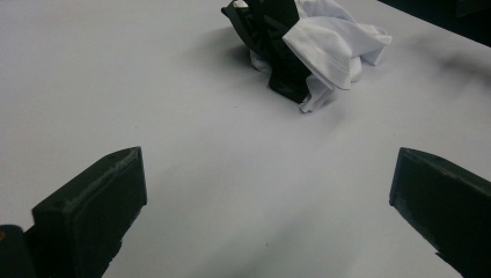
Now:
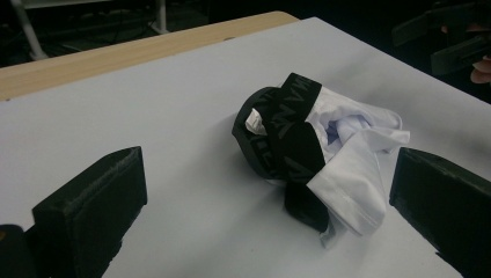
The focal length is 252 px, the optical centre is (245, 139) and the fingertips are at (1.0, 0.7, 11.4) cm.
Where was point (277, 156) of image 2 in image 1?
[257, 17]
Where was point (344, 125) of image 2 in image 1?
[326, 17]
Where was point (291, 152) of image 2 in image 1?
[269, 10]
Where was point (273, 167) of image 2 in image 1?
[255, 28]
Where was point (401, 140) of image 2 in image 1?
[384, 42]
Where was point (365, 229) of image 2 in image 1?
[334, 75]
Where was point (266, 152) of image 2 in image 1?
[249, 14]
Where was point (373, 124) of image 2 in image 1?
[354, 22]
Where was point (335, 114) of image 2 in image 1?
[317, 6]
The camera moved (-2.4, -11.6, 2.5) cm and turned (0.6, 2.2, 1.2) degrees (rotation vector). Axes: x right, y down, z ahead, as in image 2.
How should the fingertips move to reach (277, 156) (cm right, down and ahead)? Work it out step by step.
Match in image 1: (257, 17)
Lens distortion: small
With the camera's turn undone = (257, 17) rotated by (-0.6, -2.2, -1.2) degrees = (245, 20)
Disparity in y = 20 - 156 = -136 px
Pixels from centre = 20 - 139 = -119 px
Depth = (focal length * move down - pixels from centre * move ahead) / disparity = (252 * (-11.6) - (-119) * 2.5) / (-136) = (-2923.2 - (-297.5)) / (-136) = -2625.7 / (-136) = 19.3 cm
Right of the camera = (x - centre x) * depth / focal length = (277 - 245) * 19.3 / 252 = 2.5 cm
Down from the camera = (y - centre y) * depth / focal length = (156 - 139) * 19.3 / 252 = 1.3 cm
From the fingertips = (right, down, depth) - fingertips = (2.5, 1.3, 19.3) - (1.0, 0.7, 11.4) = (1.5, 0.6, 7.9) cm
Is that point where the fingertips would close? no
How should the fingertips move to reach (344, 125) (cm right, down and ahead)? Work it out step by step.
Match in image 1: (326, 17)
Lens distortion: small
With the camera's turn undone = (326, 17) rotated by (-0.6, -2.2, -1.2) degrees = (313, 20)
Disparity in y = 20 - 125 = -105 px
Pixels from centre = 20 - 139 = -119 px
Depth = (focal length * move down - pixels from centre * move ahead) / disparity = (252 * (-11.6) - (-119) * 2.5) / (-105) = (-2923.2 - (-297.5)) / (-105) = -2625.7 / (-105) = 25.0 cm
Right of the camera = (x - centre x) * depth / focal length = (344 - 245) * 25.0 / 252 = 9.8 cm
Down from the camera = (y - centre y) * depth / focal length = (125 - 139) * 25.0 / 252 = -1.4 cm
From the fingertips = (right, down, depth) - fingertips = (9.8, -1.4, 25.0) - (1.0, 0.7, 11.4) = (8.8, -2.1, 13.6) cm
Is that point where the fingertips would close? no
